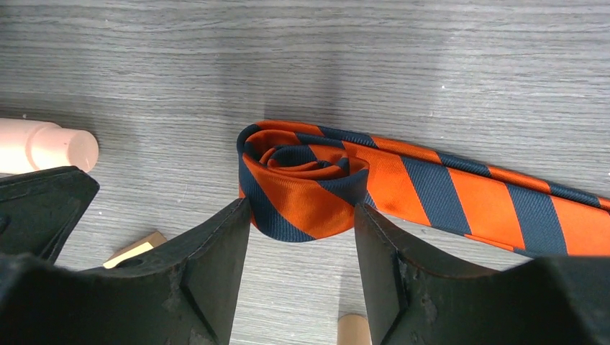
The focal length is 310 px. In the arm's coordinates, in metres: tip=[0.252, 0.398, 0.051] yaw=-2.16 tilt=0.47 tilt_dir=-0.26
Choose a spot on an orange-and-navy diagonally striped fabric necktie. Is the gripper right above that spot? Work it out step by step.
Orange-and-navy diagonally striped fabric necktie: at (316, 169)
Spot straight below the gripper: (300, 208)
Error right in the image ≈ 0.006 m
Error up in the image ≈ 0.017 m
Image right, in the arm's axes = (cos(yaw), sin(yaw)) = (cos(-2.16), sin(-2.16)) = (-0.556, -0.831)
Image up, in the arm's axes = (-sin(yaw), cos(yaw)) = (0.831, -0.556)
Move = error right · image right + error up · image up = 0.006 · (-0.556, -0.831) + 0.017 · (0.831, -0.556) = (0.011, -0.014) m
Target = tip + move = (0.252, 0.398) + (0.011, -0.014) = (0.263, 0.384) m
Length of the move = √(0.011² + (-0.014)²) = 0.018 m
Lined up (within 0.02 m)? 0.018 < 0.02, so yes
